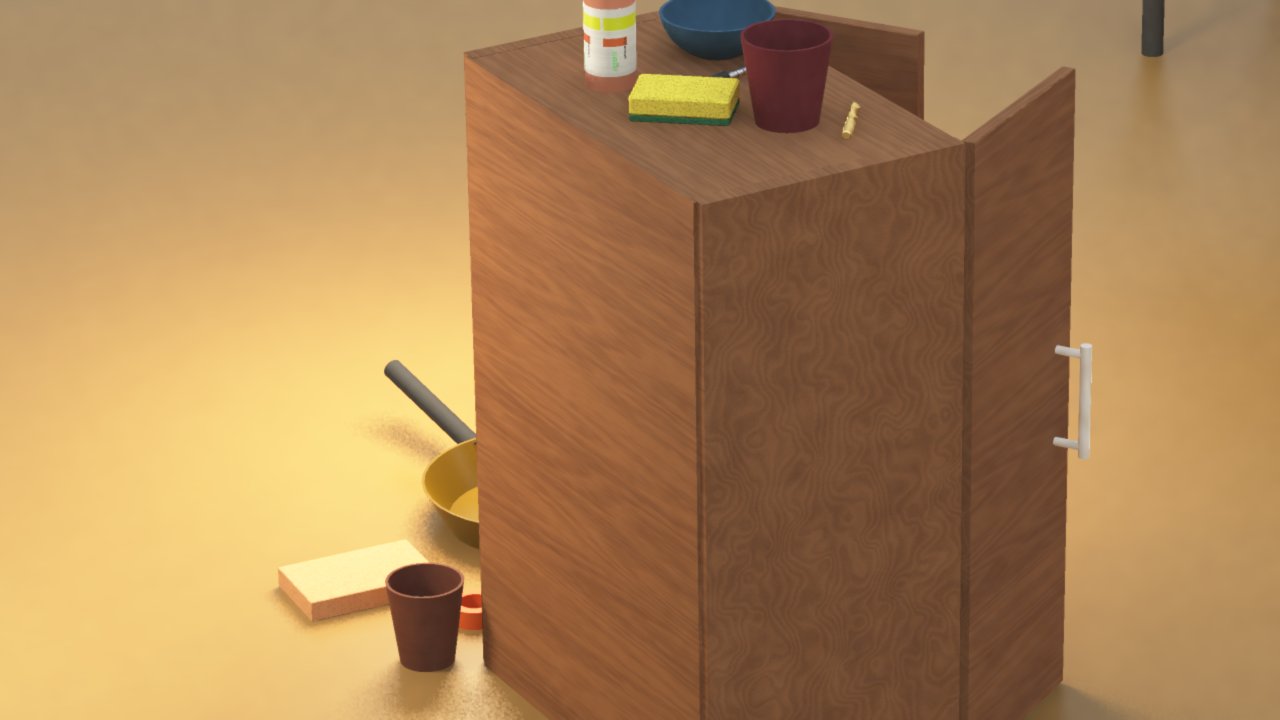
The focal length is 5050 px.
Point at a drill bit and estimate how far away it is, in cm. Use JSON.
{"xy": [850, 122], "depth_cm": 449.0}
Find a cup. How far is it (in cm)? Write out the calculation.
Pixel: (786, 72)
Edges: (747, 76), (826, 76)
Span in pixels = 826 - 747 = 79 px
Actual span ≈ 7.0 cm
Distance from the camera = focal length · actual span / span in pixels = 5050 · 7.0 / 79 = 447.5 cm
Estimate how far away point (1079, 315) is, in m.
5.694
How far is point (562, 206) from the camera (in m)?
4.571
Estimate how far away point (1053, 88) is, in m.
4.593
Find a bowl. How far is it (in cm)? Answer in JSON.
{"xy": [712, 24], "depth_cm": 471.2}
